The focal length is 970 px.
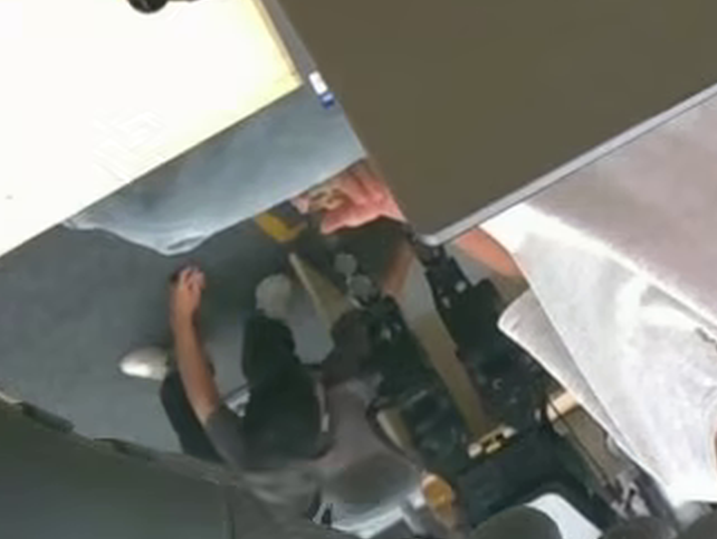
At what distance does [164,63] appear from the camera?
527mm

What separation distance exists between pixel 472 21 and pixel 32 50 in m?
0.260

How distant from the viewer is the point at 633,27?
0.272 m

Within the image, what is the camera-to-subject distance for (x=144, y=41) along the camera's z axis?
50.5 cm

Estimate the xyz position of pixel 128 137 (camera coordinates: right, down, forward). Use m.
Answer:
(-0.123, -0.072, 0.567)

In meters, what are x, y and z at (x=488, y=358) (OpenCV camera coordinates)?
(0.303, 0.206, 2.200)

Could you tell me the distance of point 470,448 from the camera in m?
2.078

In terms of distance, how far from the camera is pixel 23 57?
0.483 meters

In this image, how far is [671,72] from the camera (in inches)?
10.12

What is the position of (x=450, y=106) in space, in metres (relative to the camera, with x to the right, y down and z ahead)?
(0.027, -0.047, 0.278)

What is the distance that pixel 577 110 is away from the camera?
261mm

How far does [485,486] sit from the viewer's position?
201.8cm

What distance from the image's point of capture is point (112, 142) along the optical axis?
56.5cm
